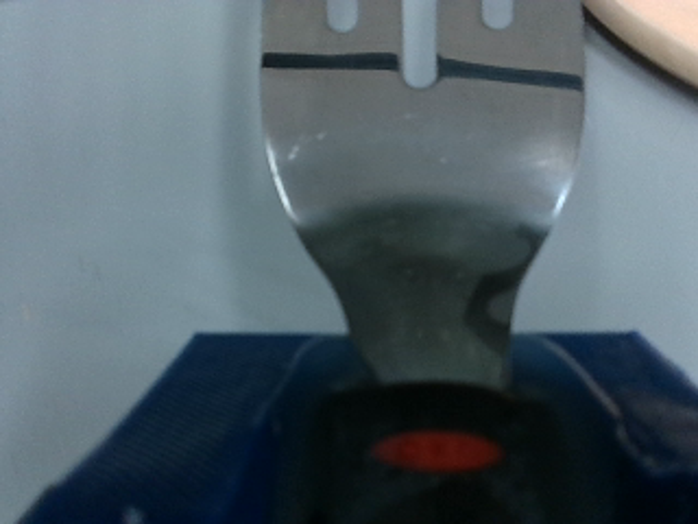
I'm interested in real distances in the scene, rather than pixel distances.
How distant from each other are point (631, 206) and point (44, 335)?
134 mm

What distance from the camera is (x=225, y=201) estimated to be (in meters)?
0.158

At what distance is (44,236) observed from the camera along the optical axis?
0.155 metres

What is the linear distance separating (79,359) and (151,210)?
0.122 ft

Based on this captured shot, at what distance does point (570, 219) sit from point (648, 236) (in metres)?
0.017

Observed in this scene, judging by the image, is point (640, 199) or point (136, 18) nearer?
point (640, 199)

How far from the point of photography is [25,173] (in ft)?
0.533

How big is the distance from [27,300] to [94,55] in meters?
0.068

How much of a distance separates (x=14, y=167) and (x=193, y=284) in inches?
2.21

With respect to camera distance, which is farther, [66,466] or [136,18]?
[136,18]

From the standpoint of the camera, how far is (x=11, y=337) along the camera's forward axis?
0.146m

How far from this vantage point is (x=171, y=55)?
175 millimetres

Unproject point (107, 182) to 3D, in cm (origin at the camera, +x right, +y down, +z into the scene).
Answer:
(-6.1, -1.9, 16.1)

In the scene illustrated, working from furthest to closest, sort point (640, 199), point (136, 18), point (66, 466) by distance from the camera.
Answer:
point (136, 18), point (640, 199), point (66, 466)

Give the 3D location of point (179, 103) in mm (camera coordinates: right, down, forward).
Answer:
(-46, -40, 169)

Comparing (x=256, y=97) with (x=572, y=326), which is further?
(x=256, y=97)

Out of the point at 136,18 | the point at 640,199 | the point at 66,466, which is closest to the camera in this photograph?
the point at 66,466

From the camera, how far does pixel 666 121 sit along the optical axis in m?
0.163

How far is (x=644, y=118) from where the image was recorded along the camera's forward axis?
0.537 feet

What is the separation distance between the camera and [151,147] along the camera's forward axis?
164 mm

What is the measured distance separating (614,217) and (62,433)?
0.129 m

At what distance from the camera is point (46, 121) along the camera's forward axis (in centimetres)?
16.8

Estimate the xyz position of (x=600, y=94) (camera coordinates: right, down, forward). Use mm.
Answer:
(60, -41, 167)
